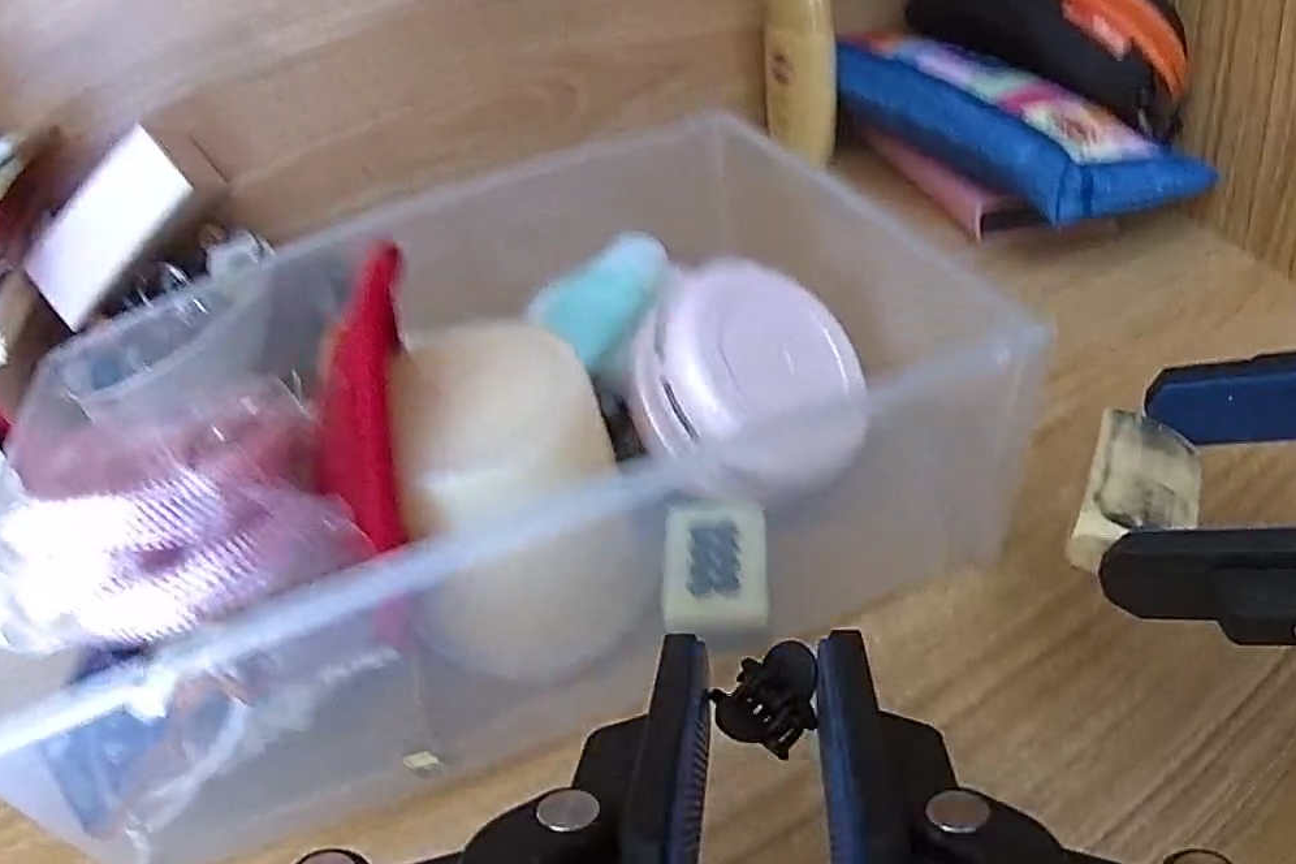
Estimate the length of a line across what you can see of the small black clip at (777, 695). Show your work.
Real size ≈ 1.8 cm
Edges: (734, 741), (815, 656)
Size in pixels = √((815 − 734)² + (741 − 656)²) = 117 px
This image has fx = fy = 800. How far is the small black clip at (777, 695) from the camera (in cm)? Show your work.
Distance from the camera = focal length × real size ÷ size in pixels = 800 × 1.8 ÷ 117 = 12.3 cm
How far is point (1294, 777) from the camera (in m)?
0.154
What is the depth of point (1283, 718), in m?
0.167
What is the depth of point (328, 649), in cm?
11.9
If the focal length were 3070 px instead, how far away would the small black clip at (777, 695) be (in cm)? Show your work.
Distance from the camera = focal length × real size ÷ size in pixels = 3070 × 1.8 ÷ 117 = 47.2 cm
